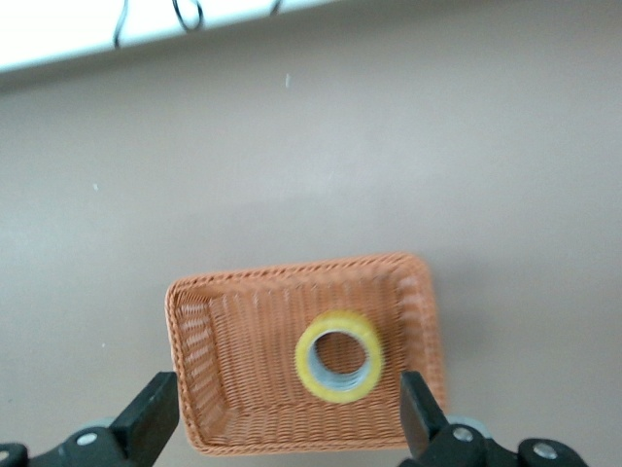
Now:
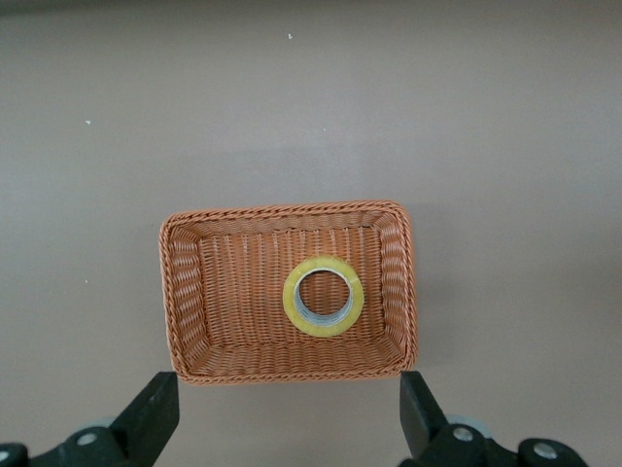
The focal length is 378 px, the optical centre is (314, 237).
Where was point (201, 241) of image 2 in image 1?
[211, 301]
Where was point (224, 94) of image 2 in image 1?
[225, 148]
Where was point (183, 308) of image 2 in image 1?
[195, 374]
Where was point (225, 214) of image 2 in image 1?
[230, 277]
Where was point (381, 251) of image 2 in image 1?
[399, 305]
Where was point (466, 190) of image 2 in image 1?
[492, 230]
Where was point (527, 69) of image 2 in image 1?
[553, 91]
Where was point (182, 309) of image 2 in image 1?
[194, 375]
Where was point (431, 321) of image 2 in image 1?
[462, 377]
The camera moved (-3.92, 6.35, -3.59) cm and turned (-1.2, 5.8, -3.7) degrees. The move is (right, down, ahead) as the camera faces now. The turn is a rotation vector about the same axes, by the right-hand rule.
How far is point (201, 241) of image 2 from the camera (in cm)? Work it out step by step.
In image 1: (211, 301)
Lens distortion: small
Without the rotation = (211, 301) rotated by (1.2, -5.8, 3.7) degrees = (165, 287)
Parallax in y = 287 - 241 = 46 px
Pixels from centre = 287 - 237 = 50 px
Depth = (focal length * move down - pixels from centre * move ahead) / parallax = (378 * 6.35 - 50 * (-3.59)) / 46 = (2400.3 - (-179.5)) / 46 = 2579.8 / 46 = 56.1 cm
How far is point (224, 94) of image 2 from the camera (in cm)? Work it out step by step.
In image 1: (225, 148)
Lens distortion: small
Without the rotation = (225, 148) rotated by (1.2, -5.8, 3.7) degrees = (189, 130)
Parallax in y = 130 - 94 = 36 px
Pixels from centre = 130 - 237 = -107 px
Depth = (focal length * move down - pixels from centre * move ahead) / parallax = (378 * 6.35 - (-107) * (-3.59)) / 36 = (2400.3 - 384.13) / 36 = 2016.17 / 36 = 56.0 cm
